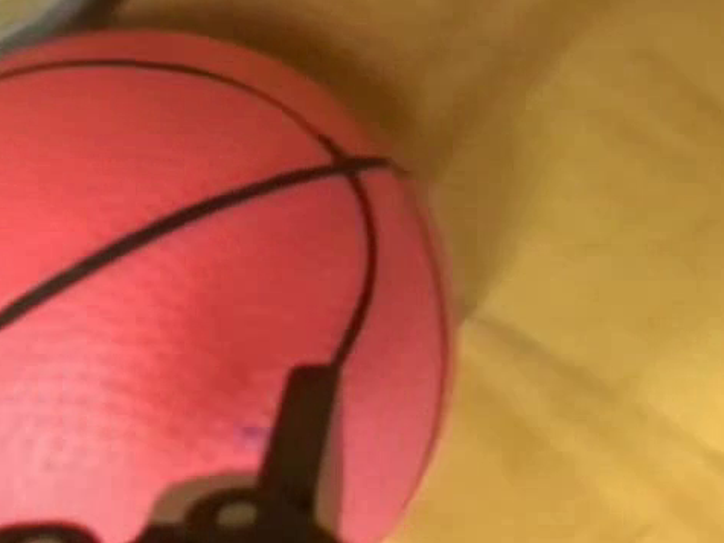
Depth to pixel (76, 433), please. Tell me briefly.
About 17.8 cm.

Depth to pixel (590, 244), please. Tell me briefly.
About 27.8 cm.

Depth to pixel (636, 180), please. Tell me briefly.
About 27.0 cm.

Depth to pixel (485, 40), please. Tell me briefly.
About 25.7 cm.

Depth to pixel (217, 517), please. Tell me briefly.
About 11.5 cm.

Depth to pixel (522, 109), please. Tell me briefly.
About 26.3 cm.

